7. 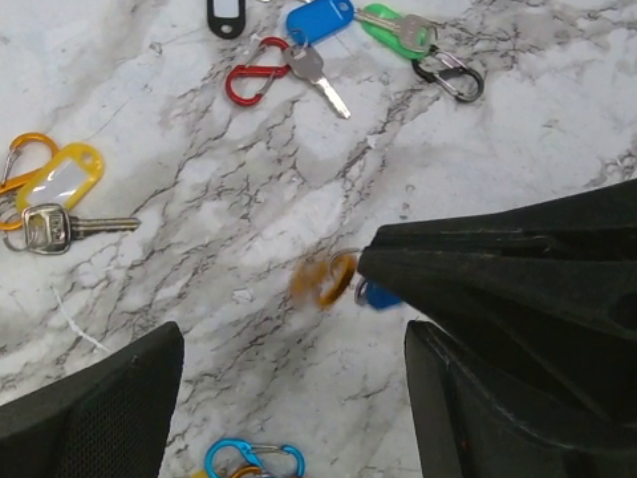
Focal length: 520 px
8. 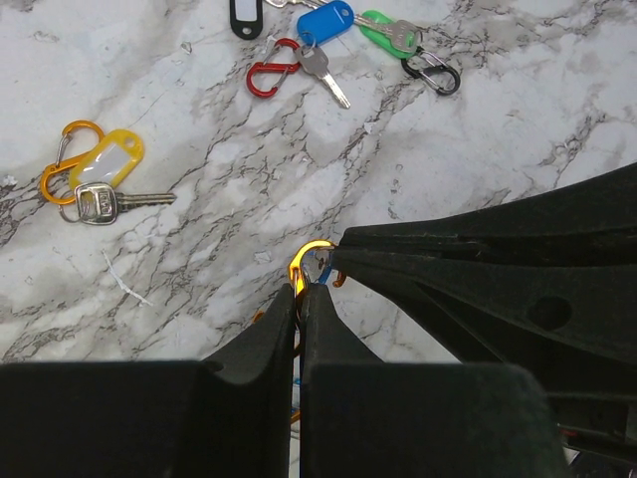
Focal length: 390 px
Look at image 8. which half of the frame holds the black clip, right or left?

Right

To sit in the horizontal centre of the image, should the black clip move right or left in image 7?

Left

